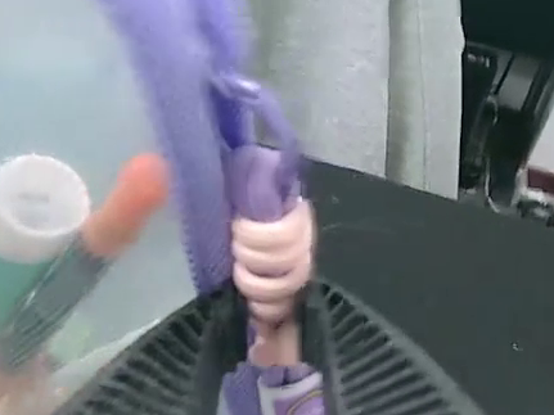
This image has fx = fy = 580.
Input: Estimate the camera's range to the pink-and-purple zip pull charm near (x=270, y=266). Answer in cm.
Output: 12.3
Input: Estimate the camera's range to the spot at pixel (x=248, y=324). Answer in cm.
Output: 13.2
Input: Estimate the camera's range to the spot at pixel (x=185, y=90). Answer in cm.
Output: 10.6
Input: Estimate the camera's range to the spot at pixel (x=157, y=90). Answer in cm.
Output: 10.5
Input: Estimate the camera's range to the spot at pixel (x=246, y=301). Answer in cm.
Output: 12.9
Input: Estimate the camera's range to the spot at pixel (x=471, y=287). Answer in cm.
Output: 32.9
